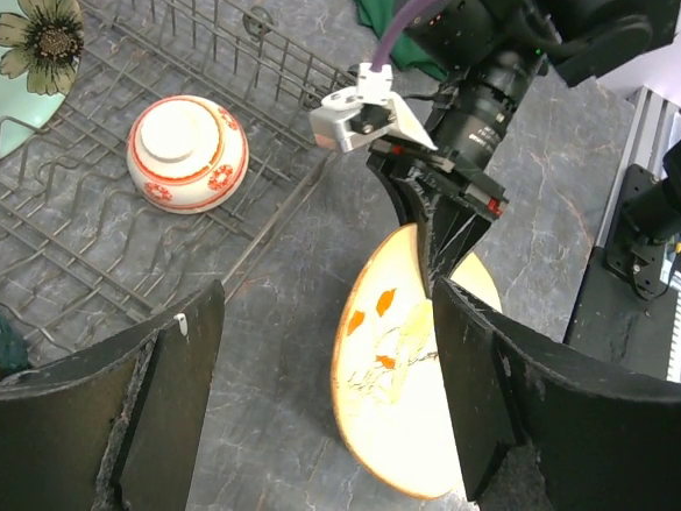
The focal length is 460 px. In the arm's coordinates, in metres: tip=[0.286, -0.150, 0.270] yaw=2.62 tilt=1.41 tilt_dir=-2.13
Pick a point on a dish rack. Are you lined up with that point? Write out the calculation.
Dish rack: at (58, 236)
Spot straight below the gripper: (264, 413)
Error right in the image ≈ -0.191 m
Error up in the image ≈ 0.138 m
Image right, in the arm's axes = (cos(yaw), sin(yaw)) = (cos(2.62), sin(2.62)) = (-0.867, 0.498)
Image up, in the arm's axes = (-sin(yaw), cos(yaw)) = (-0.498, -0.867)
Move = error right × image right + error up × image up = -0.191 × (-0.867, 0.498) + 0.138 × (-0.498, -0.867) = (0.097, -0.215) m
Target = tip + move = (0.286, -0.150) + (0.097, -0.215) = (0.383, -0.365) m
Distance to move = √(0.097² + (-0.215)²) = 0.236 m
Lined up (within 0.02 m)? 0.236 ≥ 0.02, so no
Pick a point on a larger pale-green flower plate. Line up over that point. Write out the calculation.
Larger pale-green flower plate: at (16, 15)
Spot straight below the gripper: (264, 413)
Error right in the image ≈ -0.227 m
Error up in the image ≈ 0.275 m
Image right, in the arm's axes = (cos(yaw), sin(yaw)) = (cos(2.62), sin(2.62)) = (-0.867, 0.498)
Image up, in the arm's axes = (-sin(yaw), cos(yaw)) = (-0.498, -0.867)
Move = error right × image right + error up × image up = -0.227 × (-0.867, 0.498) + 0.275 × (-0.498, -0.867) = (0.060, -0.351) m
Target = tip + move = (0.286, -0.150) + (0.060, -0.351) = (0.346, -0.501) m
Distance to move = √(0.060² + (-0.351)²) = 0.356 m
Lined up to begin with (within 0.02 m)? 0.356 ≥ 0.02, so no
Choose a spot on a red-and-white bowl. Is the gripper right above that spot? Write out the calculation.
Red-and-white bowl: at (188, 147)
Spot straight below the gripper: (264, 413)
Error right in the image ≈ -0.085 m
Error up in the image ≈ 0.198 m
Image right, in the arm's axes = (cos(yaw), sin(yaw)) = (cos(2.62), sin(2.62)) = (-0.867, 0.498)
Image up, in the arm's axes = (-sin(yaw), cos(yaw)) = (-0.498, -0.867)
Move = error right × image right + error up × image up = -0.085 × (-0.867, 0.498) + 0.198 × (-0.498, -0.867) = (-0.025, -0.214) m
Target = tip + move = (0.286, -0.150) + (-0.025, -0.214) = (0.261, -0.364) m
Distance to move = √((-0.025)² + (-0.214)²) = 0.215 m
Lined up (within 0.02 m)? 0.215 ≥ 0.02, so no
